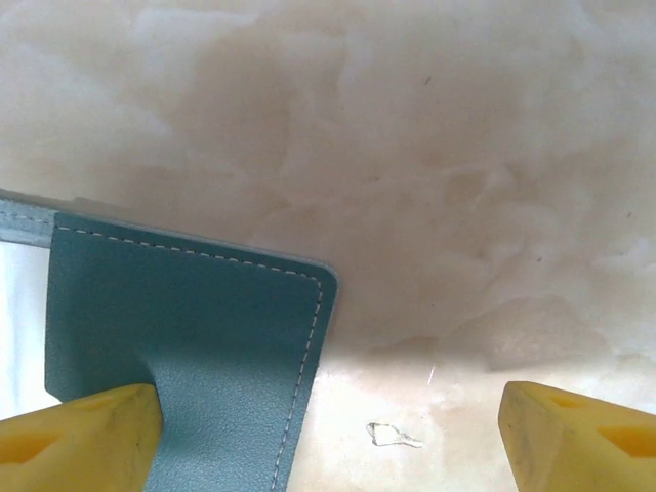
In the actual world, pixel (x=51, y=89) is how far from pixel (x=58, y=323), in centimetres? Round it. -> 5
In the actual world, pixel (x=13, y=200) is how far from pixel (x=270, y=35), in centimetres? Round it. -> 6
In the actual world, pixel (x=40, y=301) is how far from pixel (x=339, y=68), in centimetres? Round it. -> 8
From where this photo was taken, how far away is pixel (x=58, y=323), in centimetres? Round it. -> 9
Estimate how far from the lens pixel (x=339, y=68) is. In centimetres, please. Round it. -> 8
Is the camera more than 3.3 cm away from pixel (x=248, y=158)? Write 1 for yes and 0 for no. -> 1
